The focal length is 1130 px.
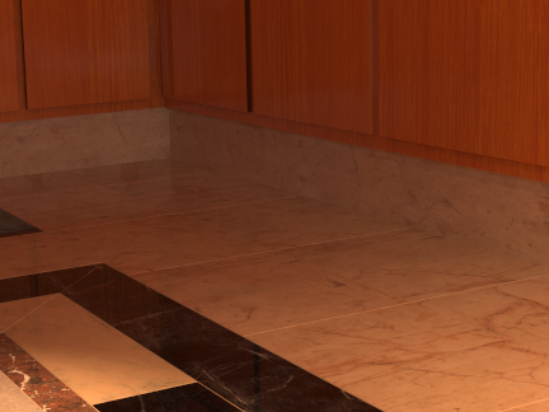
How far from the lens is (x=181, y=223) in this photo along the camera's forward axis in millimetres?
3873

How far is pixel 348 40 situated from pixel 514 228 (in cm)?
90

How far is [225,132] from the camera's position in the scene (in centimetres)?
475

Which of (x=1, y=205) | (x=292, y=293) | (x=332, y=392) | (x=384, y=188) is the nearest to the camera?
(x=332, y=392)

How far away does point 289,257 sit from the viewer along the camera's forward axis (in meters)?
3.39

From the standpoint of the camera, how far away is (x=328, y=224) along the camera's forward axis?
382cm

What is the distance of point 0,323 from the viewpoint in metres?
2.79

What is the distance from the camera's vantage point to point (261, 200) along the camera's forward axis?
4.23 meters

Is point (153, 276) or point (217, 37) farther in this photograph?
point (217, 37)

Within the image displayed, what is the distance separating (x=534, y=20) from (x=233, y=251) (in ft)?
3.64

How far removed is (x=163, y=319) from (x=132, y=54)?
2.41m

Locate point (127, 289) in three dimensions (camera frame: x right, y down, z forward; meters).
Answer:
(-0.40, 0.23, 3.08)

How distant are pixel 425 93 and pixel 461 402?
147cm

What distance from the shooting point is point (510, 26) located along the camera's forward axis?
3193mm

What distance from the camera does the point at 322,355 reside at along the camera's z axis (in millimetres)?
2544

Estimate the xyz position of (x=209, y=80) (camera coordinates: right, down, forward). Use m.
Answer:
(-0.27, -0.53, 4.71)

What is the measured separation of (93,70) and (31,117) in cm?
35

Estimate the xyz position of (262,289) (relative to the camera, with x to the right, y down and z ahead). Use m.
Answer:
(-0.03, 0.22, 3.06)

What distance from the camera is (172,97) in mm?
5018

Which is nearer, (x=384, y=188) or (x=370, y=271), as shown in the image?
(x=370, y=271)

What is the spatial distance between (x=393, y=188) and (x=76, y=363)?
162cm

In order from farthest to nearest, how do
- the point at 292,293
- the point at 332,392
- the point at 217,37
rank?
the point at 217,37 > the point at 292,293 > the point at 332,392

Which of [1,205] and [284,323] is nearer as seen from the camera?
[284,323]
